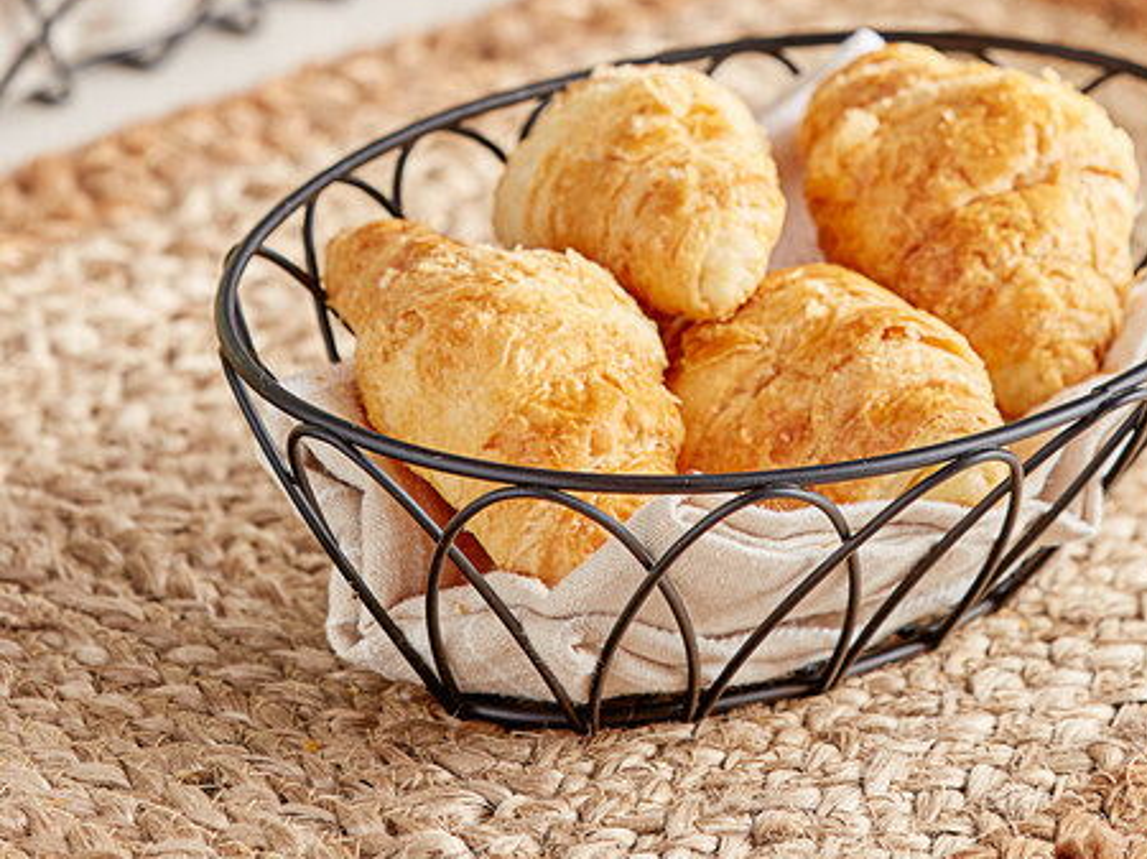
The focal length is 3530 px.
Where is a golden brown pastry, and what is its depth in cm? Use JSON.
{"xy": [505, 375], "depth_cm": 75.5}
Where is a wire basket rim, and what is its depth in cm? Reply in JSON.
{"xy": [750, 480], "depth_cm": 72.0}
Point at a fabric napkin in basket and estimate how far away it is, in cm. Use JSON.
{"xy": [730, 551], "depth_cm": 73.7}
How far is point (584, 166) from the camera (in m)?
0.82
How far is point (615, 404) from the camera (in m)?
0.76
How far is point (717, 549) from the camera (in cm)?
73.6
